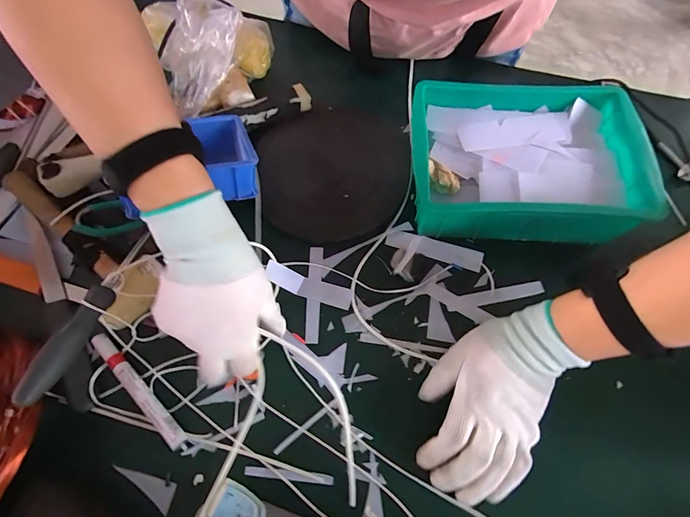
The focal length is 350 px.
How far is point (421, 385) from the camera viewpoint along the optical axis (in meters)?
0.334

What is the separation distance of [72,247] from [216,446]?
261 millimetres

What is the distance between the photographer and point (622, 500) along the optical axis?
33.1cm

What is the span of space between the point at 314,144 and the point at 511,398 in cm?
35.5

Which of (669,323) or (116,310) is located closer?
(669,323)

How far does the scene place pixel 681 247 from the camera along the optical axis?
233mm

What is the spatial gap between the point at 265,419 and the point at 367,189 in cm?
27.7

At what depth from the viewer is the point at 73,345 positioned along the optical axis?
27.5cm

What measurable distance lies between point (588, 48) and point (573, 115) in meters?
1.673

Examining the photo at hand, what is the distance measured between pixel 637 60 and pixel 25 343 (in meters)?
2.204

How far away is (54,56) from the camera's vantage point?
0.217 m

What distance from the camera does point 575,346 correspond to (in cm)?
29.5

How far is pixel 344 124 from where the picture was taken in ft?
1.515

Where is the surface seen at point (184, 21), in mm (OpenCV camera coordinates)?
(-185, -273, 399)

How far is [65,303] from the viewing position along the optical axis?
369mm

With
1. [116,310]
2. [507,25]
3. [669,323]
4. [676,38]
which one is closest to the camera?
[669,323]

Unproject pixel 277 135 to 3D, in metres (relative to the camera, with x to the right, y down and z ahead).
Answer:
(-0.089, -0.163, 0.456)

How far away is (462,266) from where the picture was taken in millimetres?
391

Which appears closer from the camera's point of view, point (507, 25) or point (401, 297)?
point (401, 297)

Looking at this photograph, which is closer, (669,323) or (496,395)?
(669,323)

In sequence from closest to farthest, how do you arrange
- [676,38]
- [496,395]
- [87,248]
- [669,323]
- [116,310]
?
[669,323]
[496,395]
[116,310]
[87,248]
[676,38]

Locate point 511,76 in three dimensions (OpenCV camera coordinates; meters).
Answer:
(0.263, -0.286, 0.545)

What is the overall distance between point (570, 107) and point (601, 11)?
1812 millimetres
